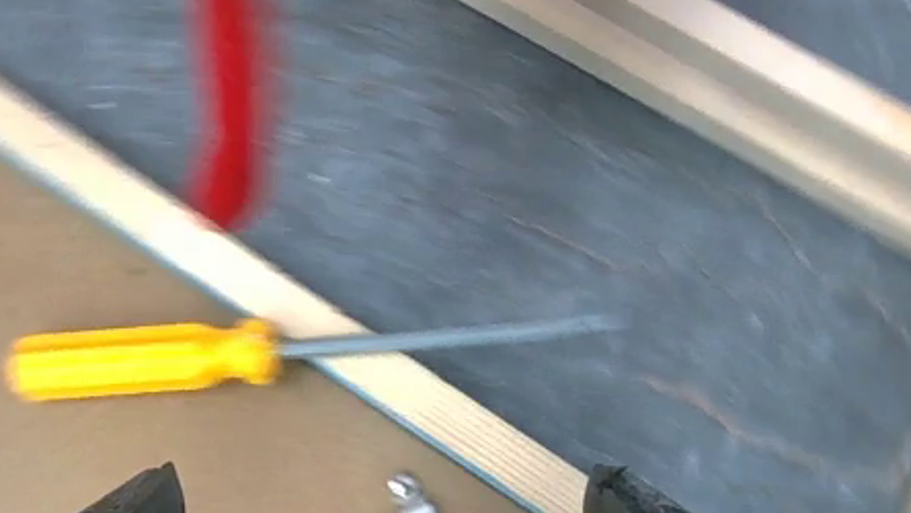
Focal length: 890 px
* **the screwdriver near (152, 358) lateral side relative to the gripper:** left
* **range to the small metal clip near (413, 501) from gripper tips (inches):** 3.6
